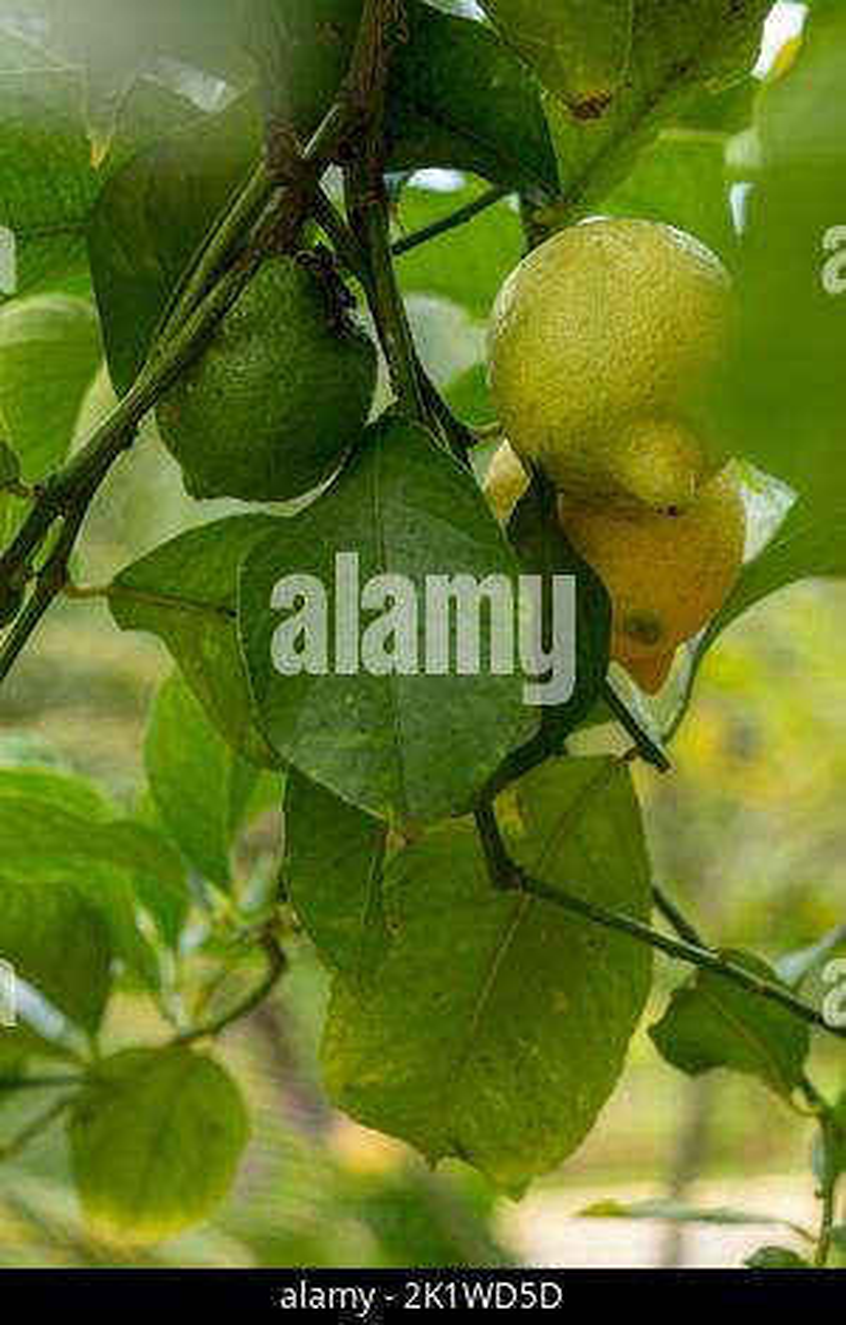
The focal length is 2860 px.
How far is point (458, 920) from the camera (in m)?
0.877
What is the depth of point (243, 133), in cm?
76.3
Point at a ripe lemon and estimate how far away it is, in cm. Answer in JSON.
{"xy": [610, 359], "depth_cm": 72.7}
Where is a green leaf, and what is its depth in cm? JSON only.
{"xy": [500, 982], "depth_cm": 88.7}
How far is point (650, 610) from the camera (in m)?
0.801
